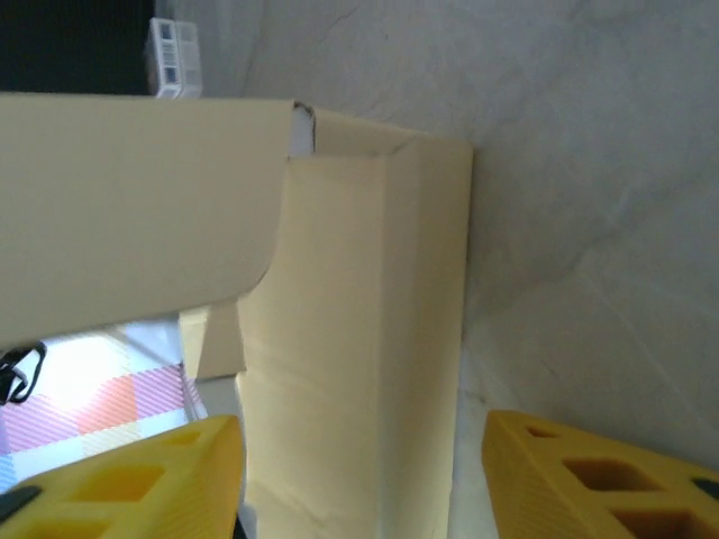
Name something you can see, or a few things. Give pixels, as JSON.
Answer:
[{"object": "paper box", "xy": [371, 337]}]

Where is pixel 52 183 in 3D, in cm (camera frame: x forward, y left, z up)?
(5.9, 4.0, 1.2)

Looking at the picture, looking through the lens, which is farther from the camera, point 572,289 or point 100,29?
point 100,29

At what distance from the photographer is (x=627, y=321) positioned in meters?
0.074

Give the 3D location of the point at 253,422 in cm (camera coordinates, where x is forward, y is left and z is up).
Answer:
(10.2, 2.3, -3.5)

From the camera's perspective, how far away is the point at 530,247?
0.090 metres

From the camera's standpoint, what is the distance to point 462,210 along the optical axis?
0.325ft

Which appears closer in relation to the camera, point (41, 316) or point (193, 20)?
point (41, 316)

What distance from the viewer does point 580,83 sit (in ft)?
0.250

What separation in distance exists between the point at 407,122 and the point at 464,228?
3.7 centimetres

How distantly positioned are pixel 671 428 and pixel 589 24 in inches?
2.67

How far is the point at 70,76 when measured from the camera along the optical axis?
0.454m

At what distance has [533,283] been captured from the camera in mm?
90

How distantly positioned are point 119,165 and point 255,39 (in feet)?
0.598

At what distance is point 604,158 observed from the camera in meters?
0.074

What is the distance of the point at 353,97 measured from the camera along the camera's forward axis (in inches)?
5.61

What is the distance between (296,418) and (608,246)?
0.068 meters
